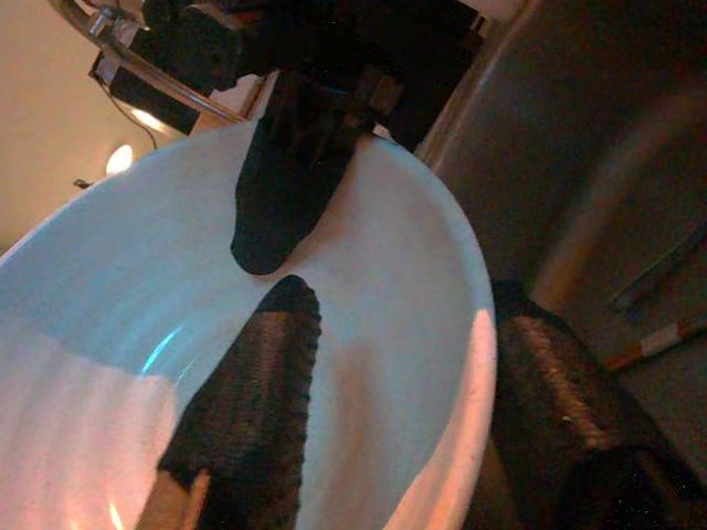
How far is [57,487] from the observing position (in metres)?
0.132

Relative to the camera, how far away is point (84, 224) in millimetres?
153

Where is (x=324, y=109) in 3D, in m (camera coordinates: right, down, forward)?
(-0.007, -0.043, 0.114)

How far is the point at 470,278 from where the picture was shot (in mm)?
77

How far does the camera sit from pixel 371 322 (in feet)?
0.418

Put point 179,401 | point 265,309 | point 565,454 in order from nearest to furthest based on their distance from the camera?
point 565,454, point 265,309, point 179,401

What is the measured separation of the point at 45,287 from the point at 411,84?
0.136 meters

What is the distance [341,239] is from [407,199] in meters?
0.034

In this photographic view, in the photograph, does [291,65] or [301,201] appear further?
[301,201]

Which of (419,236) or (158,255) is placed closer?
(419,236)

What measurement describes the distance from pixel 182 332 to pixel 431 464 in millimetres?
121

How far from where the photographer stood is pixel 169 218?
158mm

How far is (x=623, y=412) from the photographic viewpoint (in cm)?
6.0

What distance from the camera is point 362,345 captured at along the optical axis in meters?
0.129

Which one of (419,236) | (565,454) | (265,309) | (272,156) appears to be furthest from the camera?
(272,156)

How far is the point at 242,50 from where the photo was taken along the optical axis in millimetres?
93

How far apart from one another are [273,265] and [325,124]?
5.7 cm

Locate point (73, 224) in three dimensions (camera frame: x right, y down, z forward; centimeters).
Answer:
(-9.7, -1.7, 15.2)

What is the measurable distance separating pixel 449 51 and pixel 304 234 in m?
0.067

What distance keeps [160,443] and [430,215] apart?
4.41 inches

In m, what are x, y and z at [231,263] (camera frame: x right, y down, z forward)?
(-0.044, -0.004, 0.161)

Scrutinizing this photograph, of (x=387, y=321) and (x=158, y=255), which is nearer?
(x=387, y=321)

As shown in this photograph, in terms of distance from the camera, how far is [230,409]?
61mm
